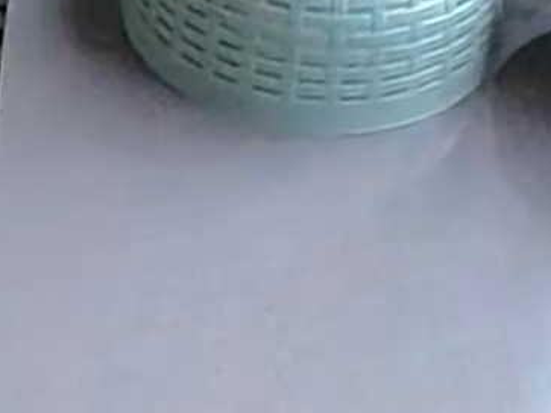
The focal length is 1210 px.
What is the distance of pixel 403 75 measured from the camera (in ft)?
2.28

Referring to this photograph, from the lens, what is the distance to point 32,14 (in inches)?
30.56

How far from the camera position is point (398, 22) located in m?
0.67

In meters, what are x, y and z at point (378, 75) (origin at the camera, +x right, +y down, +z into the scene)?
(0.059, -0.075, 0.688)

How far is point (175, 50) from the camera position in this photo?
2.272ft

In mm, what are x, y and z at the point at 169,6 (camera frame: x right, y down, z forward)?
(-61, -114, 686)

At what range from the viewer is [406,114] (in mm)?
714

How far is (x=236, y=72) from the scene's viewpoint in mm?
689

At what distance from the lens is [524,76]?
2.479 feet

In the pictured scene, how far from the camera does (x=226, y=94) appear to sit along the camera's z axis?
0.70m

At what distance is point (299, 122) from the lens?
0.69 m
